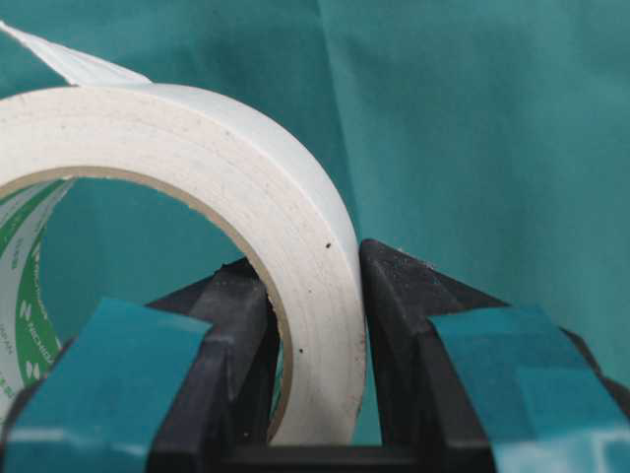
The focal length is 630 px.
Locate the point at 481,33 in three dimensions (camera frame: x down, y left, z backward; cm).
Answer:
(-10.3, -9.2, -32.3)

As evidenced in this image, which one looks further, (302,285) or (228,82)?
(228,82)

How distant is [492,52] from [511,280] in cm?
11.8

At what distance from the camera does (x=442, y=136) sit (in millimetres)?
323

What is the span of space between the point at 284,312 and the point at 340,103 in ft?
0.723

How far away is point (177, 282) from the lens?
12.71 inches

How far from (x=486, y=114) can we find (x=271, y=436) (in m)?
0.242

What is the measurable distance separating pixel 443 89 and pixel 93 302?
0.212m

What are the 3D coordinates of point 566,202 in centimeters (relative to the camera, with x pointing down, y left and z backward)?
(-1.5, -13.5, -32.2)

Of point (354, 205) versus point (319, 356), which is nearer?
point (319, 356)

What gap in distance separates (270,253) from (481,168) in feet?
0.762

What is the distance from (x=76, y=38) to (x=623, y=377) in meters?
0.334

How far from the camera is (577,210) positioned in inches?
12.68

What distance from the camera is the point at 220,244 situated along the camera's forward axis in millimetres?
323

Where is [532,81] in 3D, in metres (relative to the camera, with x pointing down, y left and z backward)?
(-0.078, -0.118, -0.322)

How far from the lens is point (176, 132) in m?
0.108

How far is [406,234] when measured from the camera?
0.323m

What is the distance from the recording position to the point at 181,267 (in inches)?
12.70

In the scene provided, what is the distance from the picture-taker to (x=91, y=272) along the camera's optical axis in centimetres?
32.3

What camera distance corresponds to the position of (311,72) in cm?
32.3

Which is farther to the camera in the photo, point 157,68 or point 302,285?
point 157,68
